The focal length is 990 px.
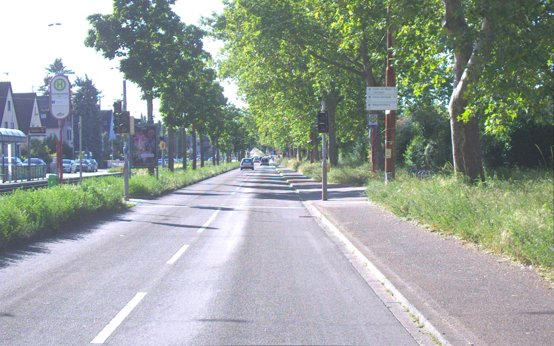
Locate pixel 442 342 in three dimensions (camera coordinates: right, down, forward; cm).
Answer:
(138, 142, 816)

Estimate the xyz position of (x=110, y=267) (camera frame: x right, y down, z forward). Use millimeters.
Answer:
(-2220, 1312, 13365)

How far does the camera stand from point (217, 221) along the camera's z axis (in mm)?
22441

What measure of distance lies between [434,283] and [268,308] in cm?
220

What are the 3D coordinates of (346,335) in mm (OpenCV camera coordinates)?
(615, 1424, 8518)

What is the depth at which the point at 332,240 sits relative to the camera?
17.8 meters

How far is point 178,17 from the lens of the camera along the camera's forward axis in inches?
1883

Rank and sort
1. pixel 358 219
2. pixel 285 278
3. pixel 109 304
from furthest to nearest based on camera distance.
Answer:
pixel 358 219 > pixel 285 278 > pixel 109 304

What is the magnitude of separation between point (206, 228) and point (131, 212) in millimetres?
5688

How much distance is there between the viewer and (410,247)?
15207mm

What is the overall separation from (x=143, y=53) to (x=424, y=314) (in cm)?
3920

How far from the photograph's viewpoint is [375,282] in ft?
39.3

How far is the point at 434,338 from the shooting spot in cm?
828

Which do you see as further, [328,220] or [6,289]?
[328,220]

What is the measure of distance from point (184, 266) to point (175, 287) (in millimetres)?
2064

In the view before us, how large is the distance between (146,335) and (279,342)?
1185 mm

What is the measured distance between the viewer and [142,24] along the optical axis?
152ft

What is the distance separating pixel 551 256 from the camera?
10740mm

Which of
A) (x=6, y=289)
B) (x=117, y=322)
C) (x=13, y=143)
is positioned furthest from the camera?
(x=13, y=143)

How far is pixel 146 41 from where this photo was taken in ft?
152

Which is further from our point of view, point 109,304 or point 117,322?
point 109,304

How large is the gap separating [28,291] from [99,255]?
12.4 feet

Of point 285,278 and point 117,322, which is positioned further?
point 285,278
